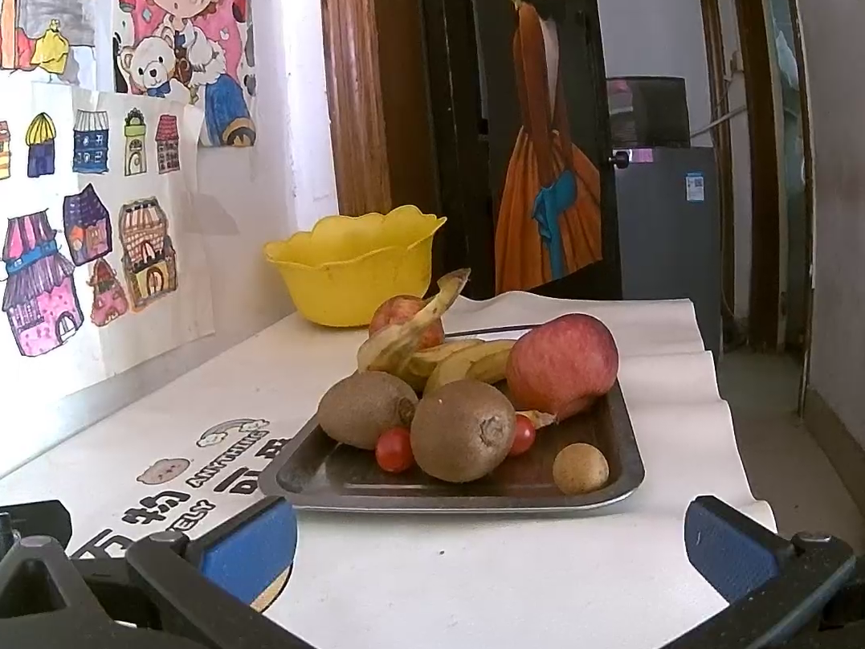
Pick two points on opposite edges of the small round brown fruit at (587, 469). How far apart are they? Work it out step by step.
Actual size: about 2.8 cm
Edges: (552, 469), (609, 469)
Size in the image = 609 - 552 = 57 px
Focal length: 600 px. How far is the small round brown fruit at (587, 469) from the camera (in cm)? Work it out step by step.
Distance from the camera = focal length * actual size / size in the image = 600 * 2.8 / 57 = 29.5 cm
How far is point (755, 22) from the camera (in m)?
2.027
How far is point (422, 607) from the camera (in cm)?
22.4
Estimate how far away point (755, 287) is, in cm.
239.8
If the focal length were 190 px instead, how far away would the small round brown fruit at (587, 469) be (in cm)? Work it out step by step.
Distance from the camera = focal length * actual size / size in the image = 190 * 2.8 / 57 = 9.3 cm
